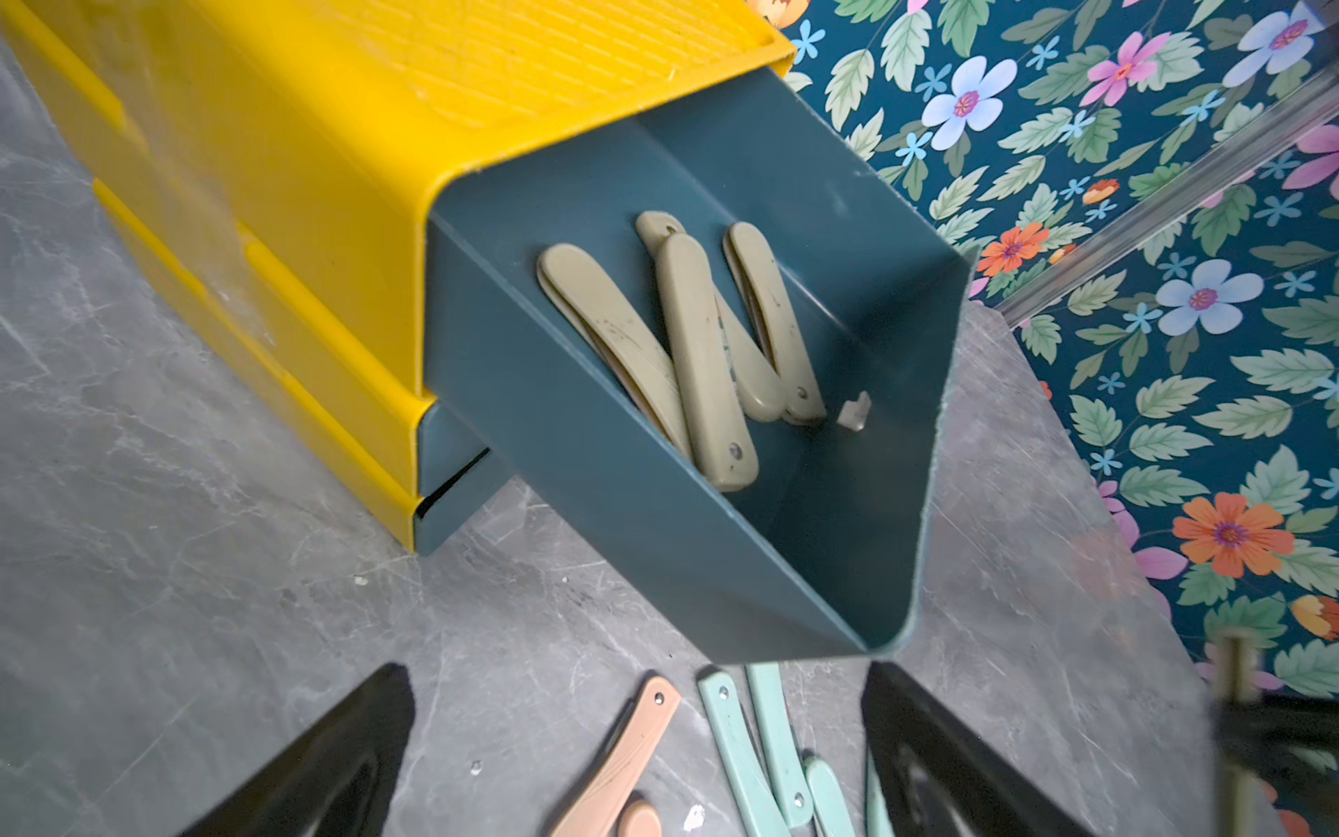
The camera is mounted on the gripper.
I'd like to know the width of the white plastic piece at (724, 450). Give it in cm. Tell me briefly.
1.9 cm or so.

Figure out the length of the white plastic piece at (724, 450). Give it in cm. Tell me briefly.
My estimate is 9.9 cm.

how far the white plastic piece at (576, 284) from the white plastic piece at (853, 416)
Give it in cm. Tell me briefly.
It's about 10.9 cm.

